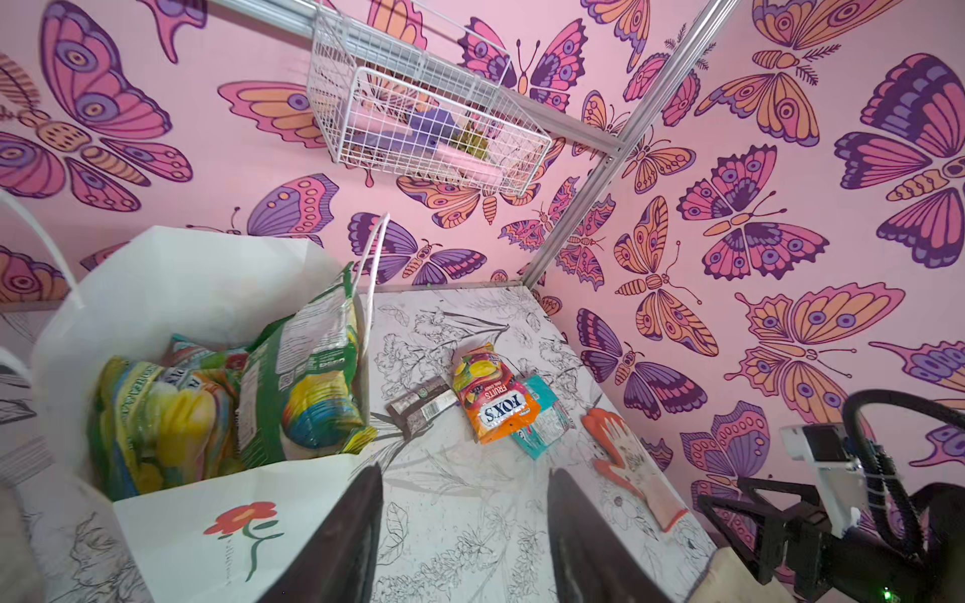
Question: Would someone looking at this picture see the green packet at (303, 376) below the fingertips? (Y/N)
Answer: N.

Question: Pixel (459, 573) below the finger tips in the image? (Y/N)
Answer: Y.

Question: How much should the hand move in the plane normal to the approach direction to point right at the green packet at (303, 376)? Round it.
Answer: Aligning the claw with the green packet at (303, 376) in the end effector's frame takes 0.11 metres to the left and 0.06 metres down.

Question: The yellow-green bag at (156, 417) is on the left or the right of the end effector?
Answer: Relative to the gripper, the yellow-green bag at (156, 417) is on the left.

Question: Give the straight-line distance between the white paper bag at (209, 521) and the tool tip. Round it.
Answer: The white paper bag at (209, 521) sits 0.20 metres from the gripper's fingertips.

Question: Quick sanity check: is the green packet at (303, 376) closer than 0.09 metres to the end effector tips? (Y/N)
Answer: N

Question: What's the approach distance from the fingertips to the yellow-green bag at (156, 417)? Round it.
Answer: Looking down the gripper's axis, the fingertips are behind the yellow-green bag at (156, 417) by 0.11 metres.

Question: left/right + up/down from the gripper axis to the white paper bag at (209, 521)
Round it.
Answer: To line the gripper up with the white paper bag at (209, 521) in its own frame, it should move 0.15 metres to the left and 0.12 metres down.

